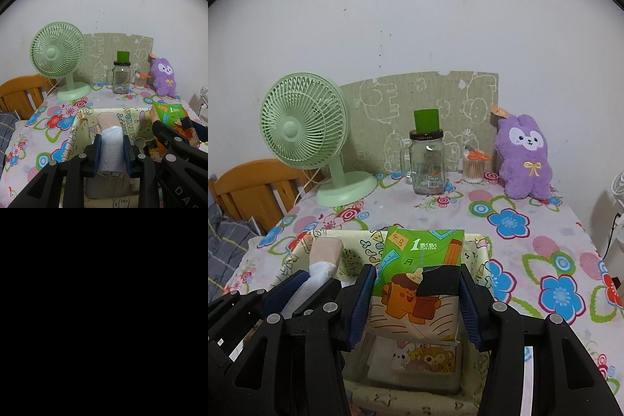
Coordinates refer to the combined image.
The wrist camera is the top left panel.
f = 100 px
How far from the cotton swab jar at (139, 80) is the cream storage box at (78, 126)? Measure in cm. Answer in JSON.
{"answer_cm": 40.3}
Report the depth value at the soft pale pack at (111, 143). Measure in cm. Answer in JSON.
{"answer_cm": 9.6}
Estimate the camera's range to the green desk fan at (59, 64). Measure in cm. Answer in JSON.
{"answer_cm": 28.7}
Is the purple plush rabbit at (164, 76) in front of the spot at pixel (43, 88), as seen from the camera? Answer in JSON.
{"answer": true}
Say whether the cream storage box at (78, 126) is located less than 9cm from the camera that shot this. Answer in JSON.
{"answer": false}
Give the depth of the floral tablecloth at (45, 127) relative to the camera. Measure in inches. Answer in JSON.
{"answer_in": 10.7}
